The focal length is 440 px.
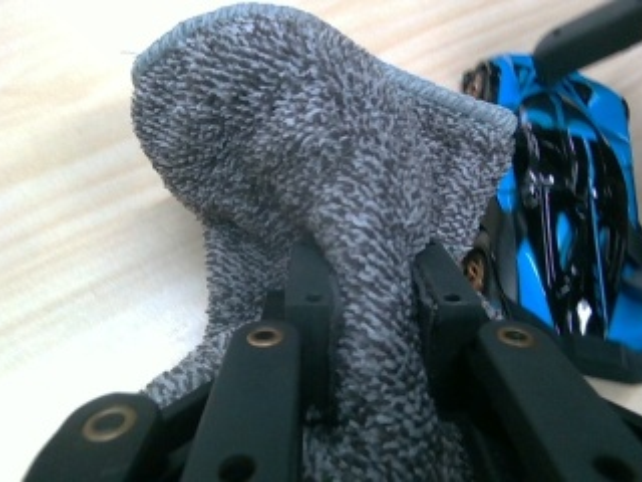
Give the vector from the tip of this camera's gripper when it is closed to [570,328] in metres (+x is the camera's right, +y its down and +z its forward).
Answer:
(0.070, 0.020, 0.025)

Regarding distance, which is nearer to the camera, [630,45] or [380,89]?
[380,89]

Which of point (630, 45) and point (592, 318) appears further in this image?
point (630, 45)

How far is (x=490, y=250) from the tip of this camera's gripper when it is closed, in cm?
5.9

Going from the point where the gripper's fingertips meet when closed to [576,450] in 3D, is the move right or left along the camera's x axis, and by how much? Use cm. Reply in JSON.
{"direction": "right", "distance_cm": 1.8}

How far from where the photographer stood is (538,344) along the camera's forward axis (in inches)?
2.65

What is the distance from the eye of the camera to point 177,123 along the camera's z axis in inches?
3.59

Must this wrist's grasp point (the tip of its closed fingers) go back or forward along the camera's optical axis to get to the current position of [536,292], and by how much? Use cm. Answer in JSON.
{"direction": "forward", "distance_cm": 2.8}

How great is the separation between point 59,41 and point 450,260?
0.625ft

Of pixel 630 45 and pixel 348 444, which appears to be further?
pixel 630 45

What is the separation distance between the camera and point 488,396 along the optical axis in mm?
66

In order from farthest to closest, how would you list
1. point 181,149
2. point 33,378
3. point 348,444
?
point 33,378
point 181,149
point 348,444

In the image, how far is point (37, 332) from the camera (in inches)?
5.52

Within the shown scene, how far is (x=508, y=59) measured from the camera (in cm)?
18.9

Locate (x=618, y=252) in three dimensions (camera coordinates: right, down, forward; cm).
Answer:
(10.1, 0.4, 14.7)

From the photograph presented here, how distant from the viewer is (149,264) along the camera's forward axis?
154 mm

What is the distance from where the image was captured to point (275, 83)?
8.6 centimetres

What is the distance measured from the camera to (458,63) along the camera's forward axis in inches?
8.53

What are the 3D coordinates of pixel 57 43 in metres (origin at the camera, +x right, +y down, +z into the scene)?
(-0.112, -0.084, 0.183)

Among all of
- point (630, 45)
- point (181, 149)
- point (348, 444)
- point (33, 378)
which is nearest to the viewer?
point (348, 444)

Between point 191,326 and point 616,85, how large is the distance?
0.799 ft

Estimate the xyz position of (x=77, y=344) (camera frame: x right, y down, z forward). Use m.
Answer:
(-0.079, 0.034, 0.141)

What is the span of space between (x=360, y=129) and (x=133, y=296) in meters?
0.104

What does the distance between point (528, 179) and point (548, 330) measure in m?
0.054

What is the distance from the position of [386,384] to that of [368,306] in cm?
1.3

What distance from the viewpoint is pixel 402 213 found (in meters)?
0.085

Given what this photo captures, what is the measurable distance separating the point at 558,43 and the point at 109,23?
0.620 ft
